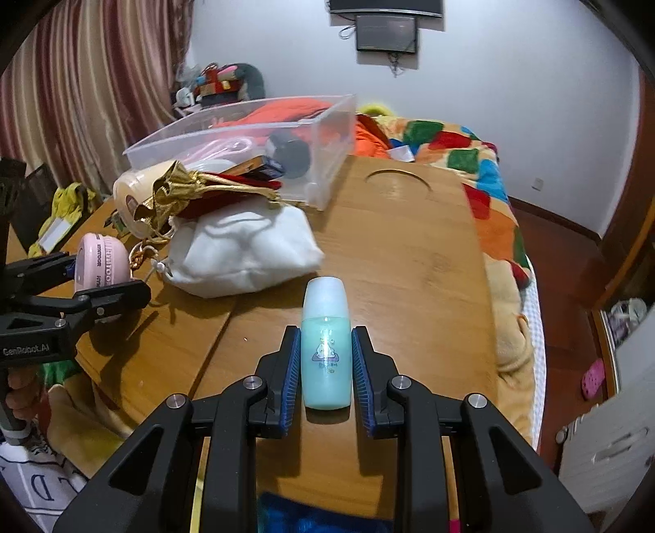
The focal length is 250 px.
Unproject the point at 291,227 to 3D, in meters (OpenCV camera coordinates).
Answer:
(-0.017, -0.025, 0.142)

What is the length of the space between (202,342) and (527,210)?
7.068ft

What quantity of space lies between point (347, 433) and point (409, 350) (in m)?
0.053

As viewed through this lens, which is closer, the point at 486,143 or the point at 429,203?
the point at 429,203

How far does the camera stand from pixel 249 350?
0.125 m

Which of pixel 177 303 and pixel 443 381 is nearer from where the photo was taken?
pixel 443 381

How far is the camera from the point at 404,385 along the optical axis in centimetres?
7.0

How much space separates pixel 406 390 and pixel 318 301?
0.066 meters

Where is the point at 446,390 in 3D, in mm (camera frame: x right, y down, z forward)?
(61, 58, 104)

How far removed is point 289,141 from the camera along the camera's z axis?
0.165m

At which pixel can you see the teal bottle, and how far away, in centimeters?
(327,348), 10.5 centimeters

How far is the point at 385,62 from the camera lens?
1197mm

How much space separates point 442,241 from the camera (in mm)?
177

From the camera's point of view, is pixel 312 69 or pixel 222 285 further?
pixel 312 69

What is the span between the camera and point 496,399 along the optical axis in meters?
0.096

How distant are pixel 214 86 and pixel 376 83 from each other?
3.714 ft

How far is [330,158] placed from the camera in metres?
0.209

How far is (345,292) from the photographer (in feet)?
0.487
